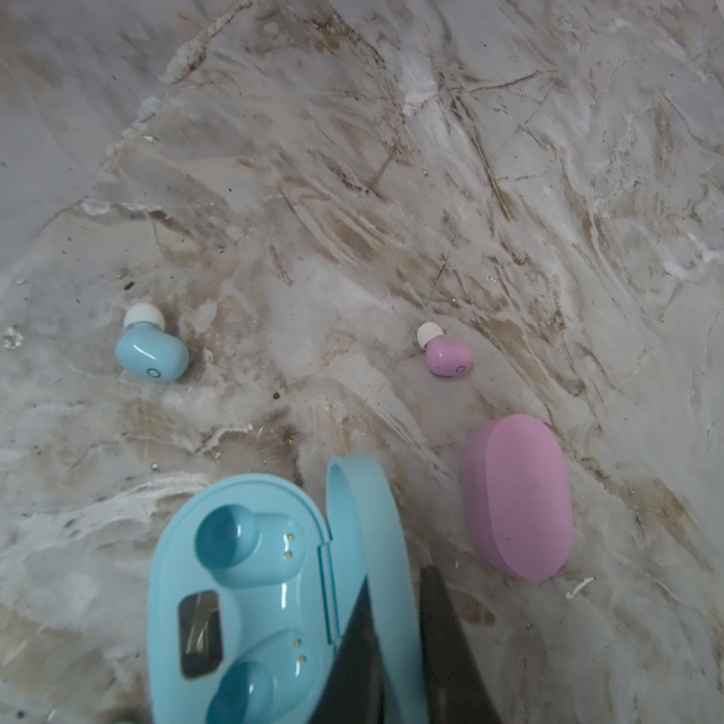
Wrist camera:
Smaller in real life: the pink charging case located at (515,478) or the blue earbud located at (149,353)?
blue earbud
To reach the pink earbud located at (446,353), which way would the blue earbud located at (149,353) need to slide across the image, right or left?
right
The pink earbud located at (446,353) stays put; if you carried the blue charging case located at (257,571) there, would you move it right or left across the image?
right
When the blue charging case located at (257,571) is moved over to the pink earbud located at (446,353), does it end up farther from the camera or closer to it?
farther
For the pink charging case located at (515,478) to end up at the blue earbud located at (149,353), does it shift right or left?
left
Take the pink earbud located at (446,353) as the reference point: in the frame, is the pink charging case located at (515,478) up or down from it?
down
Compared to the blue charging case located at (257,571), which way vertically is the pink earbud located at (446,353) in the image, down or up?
up
